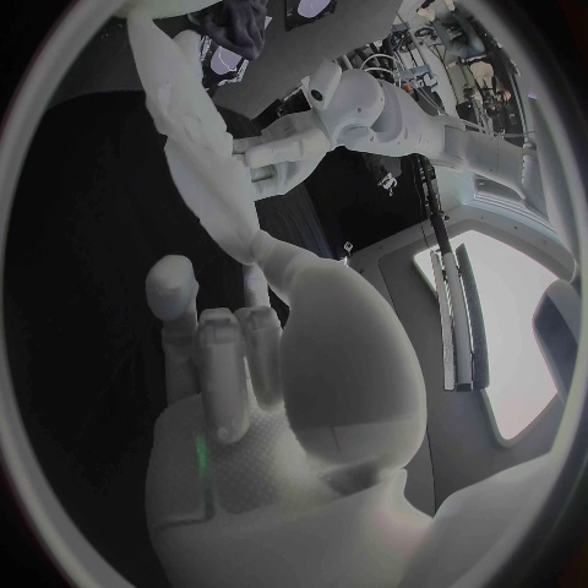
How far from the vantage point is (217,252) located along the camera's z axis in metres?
0.59

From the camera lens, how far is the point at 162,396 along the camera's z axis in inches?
11.55

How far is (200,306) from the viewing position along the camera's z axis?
0.47m

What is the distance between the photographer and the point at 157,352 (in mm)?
320

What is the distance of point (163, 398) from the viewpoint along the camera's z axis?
0.960ft
